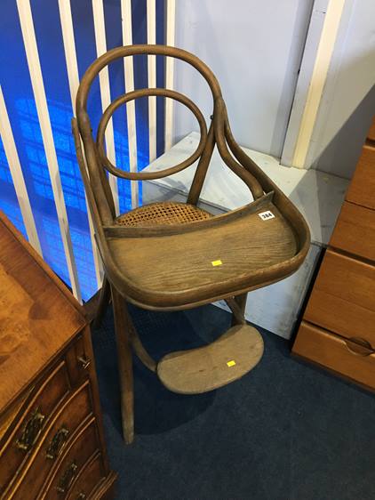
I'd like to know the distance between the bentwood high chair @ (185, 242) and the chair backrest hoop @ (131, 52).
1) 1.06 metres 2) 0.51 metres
2

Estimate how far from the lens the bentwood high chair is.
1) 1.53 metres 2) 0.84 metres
1

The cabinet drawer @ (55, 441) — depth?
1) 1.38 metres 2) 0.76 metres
1

